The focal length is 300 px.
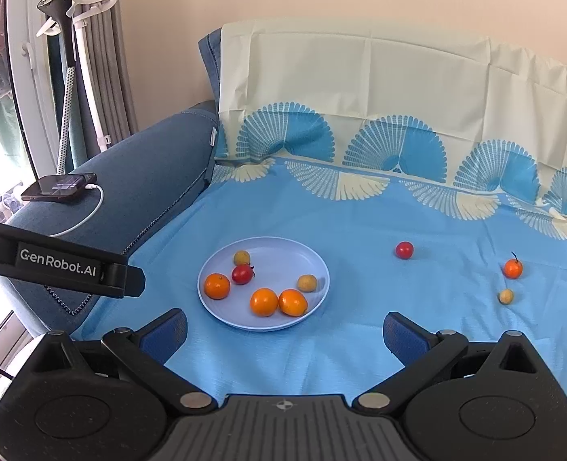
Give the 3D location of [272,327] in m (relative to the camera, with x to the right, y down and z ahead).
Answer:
(-0.014, 0.123, 0.371)

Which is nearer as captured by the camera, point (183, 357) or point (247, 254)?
point (183, 357)

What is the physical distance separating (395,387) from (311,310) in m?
0.335

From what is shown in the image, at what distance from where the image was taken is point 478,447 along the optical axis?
35mm

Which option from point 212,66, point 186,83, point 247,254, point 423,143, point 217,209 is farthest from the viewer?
point 186,83

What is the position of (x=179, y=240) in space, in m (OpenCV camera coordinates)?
(-0.193, 0.017, 0.541)

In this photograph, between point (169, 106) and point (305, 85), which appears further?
point (169, 106)

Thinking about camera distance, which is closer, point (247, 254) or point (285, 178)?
point (247, 254)

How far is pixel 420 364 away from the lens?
7.0 centimetres

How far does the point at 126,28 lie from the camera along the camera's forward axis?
84.6 cm

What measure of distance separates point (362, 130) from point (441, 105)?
21.9cm

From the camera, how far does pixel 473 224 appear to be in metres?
0.565

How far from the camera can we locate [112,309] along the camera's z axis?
0.395 meters

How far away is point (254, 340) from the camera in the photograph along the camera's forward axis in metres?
0.373

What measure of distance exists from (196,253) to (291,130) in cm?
40.6

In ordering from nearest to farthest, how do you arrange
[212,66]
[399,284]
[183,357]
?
[183,357], [399,284], [212,66]

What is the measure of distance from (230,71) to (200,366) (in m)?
0.708

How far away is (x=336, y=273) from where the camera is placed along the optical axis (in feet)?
1.575

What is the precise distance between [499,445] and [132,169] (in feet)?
1.972

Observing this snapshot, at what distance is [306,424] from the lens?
4.9 centimetres

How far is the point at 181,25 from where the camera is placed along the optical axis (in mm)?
812

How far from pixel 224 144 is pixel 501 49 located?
0.796m

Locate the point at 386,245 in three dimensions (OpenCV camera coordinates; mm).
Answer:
(187, 26, 531)
